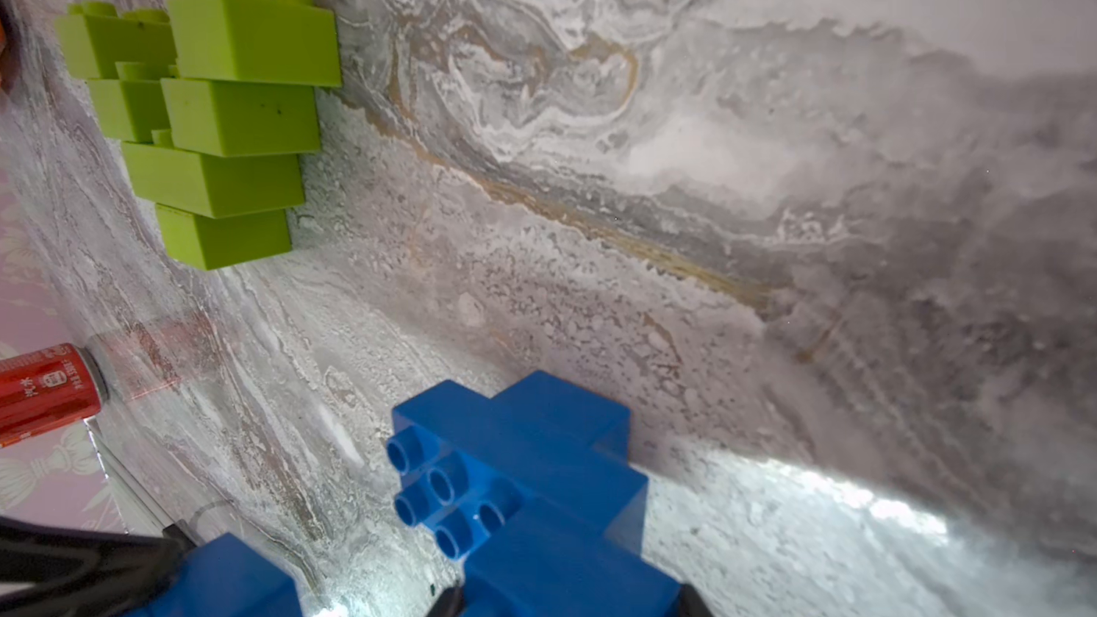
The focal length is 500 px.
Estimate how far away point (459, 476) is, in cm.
11.3
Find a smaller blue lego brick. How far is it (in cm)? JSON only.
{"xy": [547, 575], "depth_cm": 8.4}
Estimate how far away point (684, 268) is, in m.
0.11
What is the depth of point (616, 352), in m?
0.13
